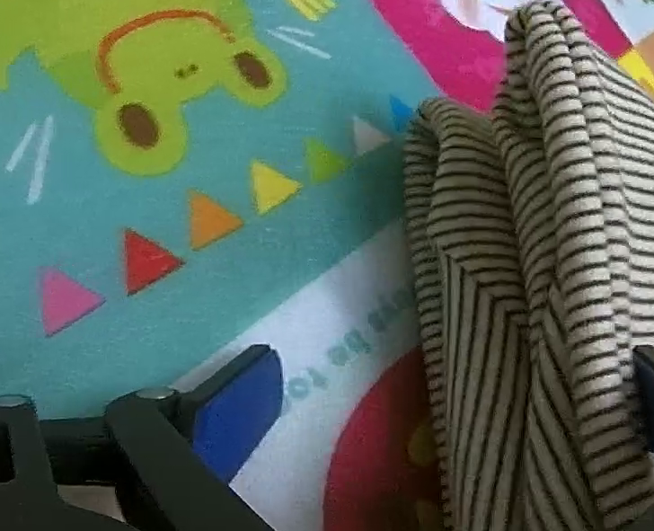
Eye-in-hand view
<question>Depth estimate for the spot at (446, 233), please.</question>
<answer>~15.1 centimeters</answer>
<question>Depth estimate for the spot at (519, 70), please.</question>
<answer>~14.9 centimeters</answer>
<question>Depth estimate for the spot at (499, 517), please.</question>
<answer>~12.7 centimeters</answer>
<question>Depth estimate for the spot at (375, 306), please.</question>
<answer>~18.1 centimeters</answer>
